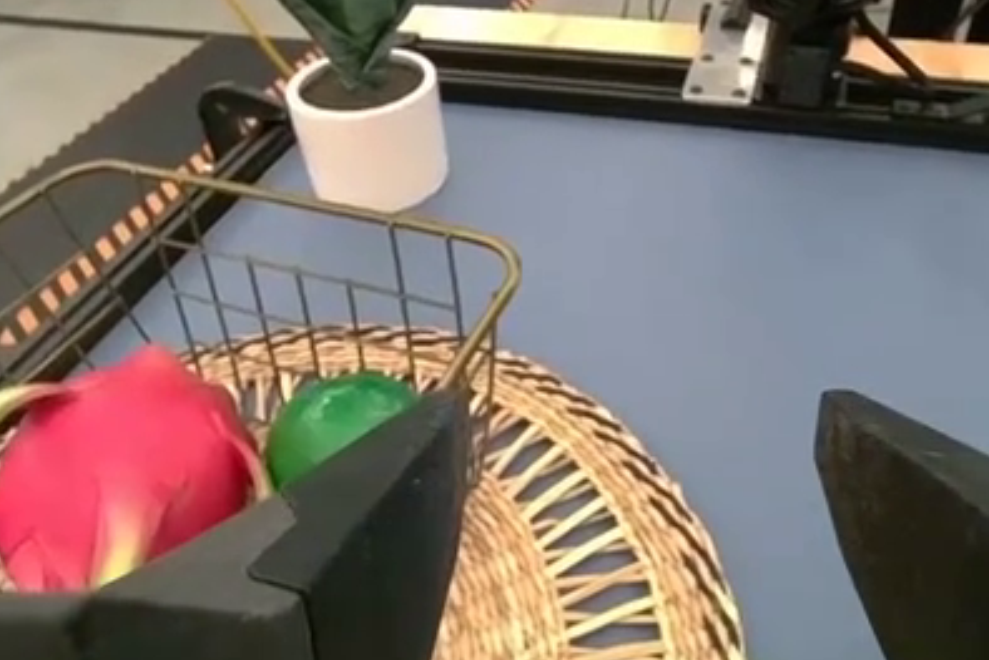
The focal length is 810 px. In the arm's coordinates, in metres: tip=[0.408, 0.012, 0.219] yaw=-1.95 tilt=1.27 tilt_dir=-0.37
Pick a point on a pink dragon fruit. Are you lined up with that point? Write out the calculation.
Pink dragon fruit: at (114, 465)
Where the gripper would land if lowered vertically: below the image
Offset right in the image: about -0.168 m
Offset up in the image: about 0.103 m
Image right, in the arm's axes = (cos(yaw), sin(yaw)) = (cos(-1.95), sin(-1.95)) = (-0.370, -0.929)
Image up, in the arm's axes = (-sin(yaw), cos(yaw)) = (0.929, -0.370)
Move = offset right * image right + offset up * image up = -0.168 * (-0.370, -0.929) + 0.103 * (0.929, -0.370) = (0.158, 0.118) m
Goal = tip + move = (0.408, 0.012) + (0.158, 0.118) = (0.566, 0.130) m
Distance to move = sqrt(0.158^2 + 0.118^2) = 0.197 m
Lined up (within 0.02 m)? 0.197 >= 0.02, so no
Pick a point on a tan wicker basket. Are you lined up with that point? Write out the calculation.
Tan wicker basket: at (563, 590)
Where the gripper would land if lowered vertically: below the image
Offset right in the image: about -0.021 m
Offset up in the image: about 0.107 m
Image right, in the arm's axes = (cos(yaw), sin(yaw)) = (cos(-1.95), sin(-1.95)) = (-0.370, -0.929)
Image up, in the arm's axes = (-sin(yaw), cos(yaw)) = (0.929, -0.370)
Move = offset right * image right + offset up * image up = -0.021 * (-0.370, -0.929) + 0.107 * (0.929, -0.370) = (0.107, -0.020) m
Goal = tip + move = (0.408, 0.012) + (0.107, -0.020) = (0.515, -0.008) m
Distance to move = sqrt(0.107^2 + (-0.020)^2) = 0.109 m
Lined up (within 0.02 m)? 0.109 >= 0.02, so no
